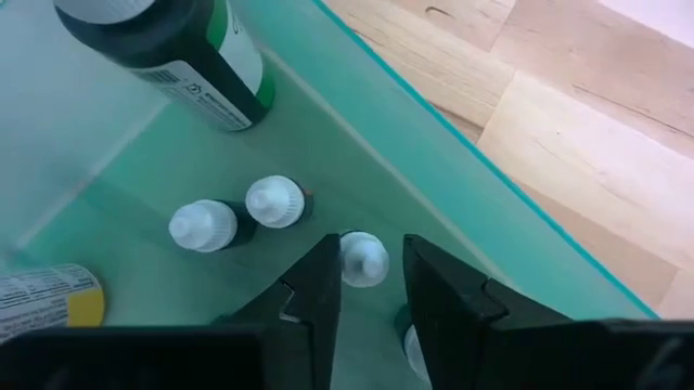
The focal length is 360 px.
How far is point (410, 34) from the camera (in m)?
0.156
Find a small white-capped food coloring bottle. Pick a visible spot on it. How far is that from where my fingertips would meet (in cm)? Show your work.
Where the fingertips would meet: at (380, 254), depth ≈ 10.9 cm
Small white-capped food coloring bottle: at (363, 258), depth ≈ 9.5 cm
Ahead = object depth − fingertip depth = 9.5 − 10.9 = -1.4 cm
Right of the fingertips ≈ -0.6 cm
Down from the fingertips ≈ -0.1 cm
Distance = √(ahead² + right² + down²) = √((-1.4)² + (-0.6)² + (-0.1)²) = 1.5 cm
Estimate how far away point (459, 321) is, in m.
0.071
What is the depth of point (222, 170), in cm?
15.4
